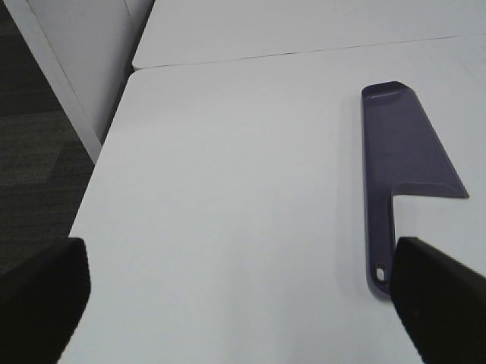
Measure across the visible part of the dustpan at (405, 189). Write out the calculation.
Physical size ~ 11.5 cm
Endpoints: (364, 191), (465, 188)
Apparent size = sqrt((465 - 364)**2 + (191 - 188)**2) = 101 px
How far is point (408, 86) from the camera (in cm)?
56.9
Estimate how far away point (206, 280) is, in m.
0.402
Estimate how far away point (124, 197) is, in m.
0.492
